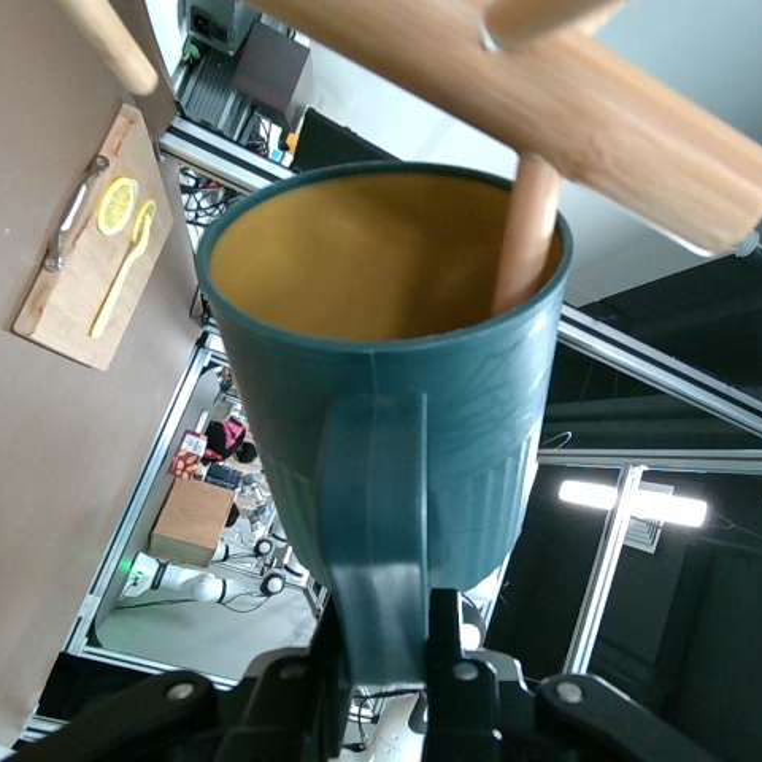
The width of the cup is 6 cm.
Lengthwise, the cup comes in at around 11 cm.
